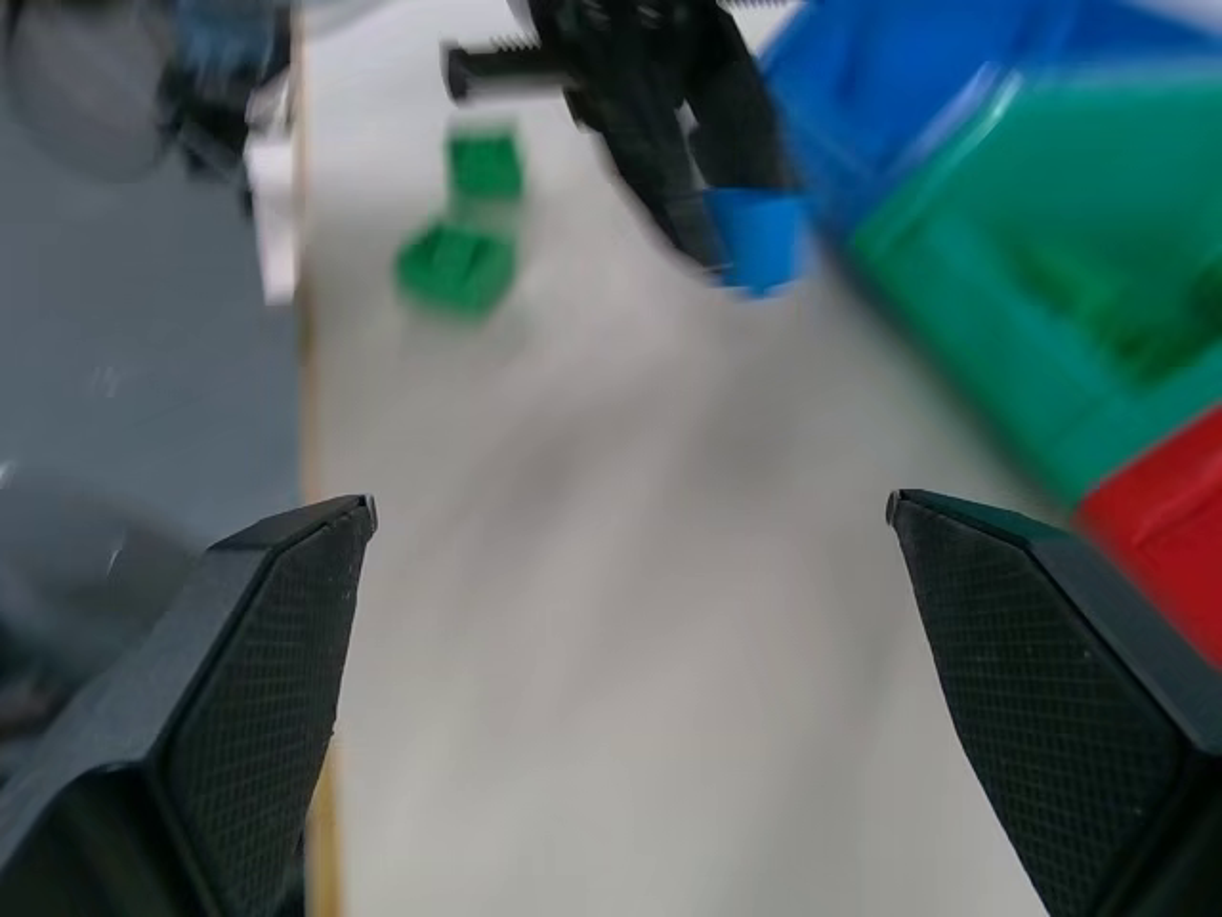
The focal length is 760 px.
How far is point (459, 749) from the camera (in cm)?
17.1
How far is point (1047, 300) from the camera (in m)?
0.25
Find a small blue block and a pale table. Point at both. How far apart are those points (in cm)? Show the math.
Small blue block: at (758, 239), depth ≈ 18.3 cm
Pale table: at (571, 629), depth ≈ 19.3 cm
Difference in the image plane ≈ 10.7 cm
Depth difference = 19.3 - 18.3 = 1.0 cm
Straight-line distance = √(difference in the image plane² + depth difference²) = √(10.7² + 1.0²) = 10.7 cm
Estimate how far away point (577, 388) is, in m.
0.26
